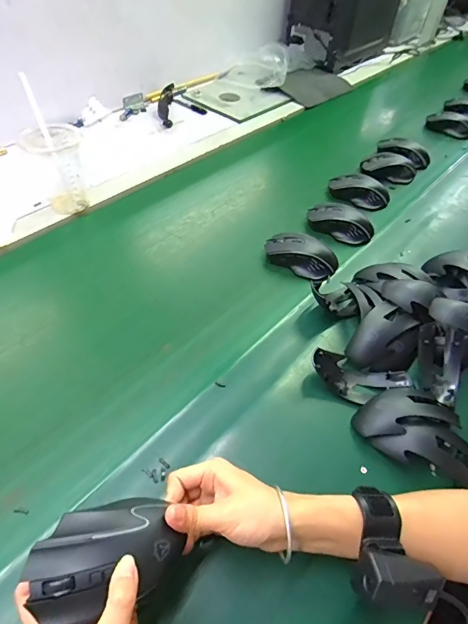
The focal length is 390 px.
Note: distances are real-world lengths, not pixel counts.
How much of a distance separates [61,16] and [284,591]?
1013 mm

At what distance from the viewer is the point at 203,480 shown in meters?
0.358

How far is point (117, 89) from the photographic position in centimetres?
93.9

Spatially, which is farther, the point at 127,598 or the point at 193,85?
the point at 193,85

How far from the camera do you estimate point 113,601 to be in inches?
10.06

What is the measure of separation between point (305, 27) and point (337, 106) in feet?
0.759

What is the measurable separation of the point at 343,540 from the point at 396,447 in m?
0.133

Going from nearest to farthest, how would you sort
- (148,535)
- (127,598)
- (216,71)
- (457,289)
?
(127,598) < (148,535) < (457,289) < (216,71)

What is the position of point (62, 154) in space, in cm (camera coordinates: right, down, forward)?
(-27.2, -25.0, 62.7)

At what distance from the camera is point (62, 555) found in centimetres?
27.9

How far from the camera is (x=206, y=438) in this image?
439 mm

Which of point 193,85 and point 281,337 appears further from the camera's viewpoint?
point 193,85

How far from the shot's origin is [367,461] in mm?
432

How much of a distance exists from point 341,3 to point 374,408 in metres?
1.180

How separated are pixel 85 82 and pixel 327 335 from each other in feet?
2.558

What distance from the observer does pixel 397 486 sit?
41.4 centimetres

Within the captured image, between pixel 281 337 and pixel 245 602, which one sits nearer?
pixel 245 602

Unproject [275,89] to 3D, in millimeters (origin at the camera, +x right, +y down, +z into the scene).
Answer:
(111, -594, 1051)

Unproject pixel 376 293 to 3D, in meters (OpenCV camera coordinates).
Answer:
(0.198, -0.026, 0.548)

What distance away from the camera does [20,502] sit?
15.69 inches

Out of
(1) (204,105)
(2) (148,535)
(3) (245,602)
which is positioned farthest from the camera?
(1) (204,105)

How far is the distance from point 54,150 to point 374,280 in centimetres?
53.4

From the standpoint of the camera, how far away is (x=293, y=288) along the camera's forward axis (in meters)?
0.616
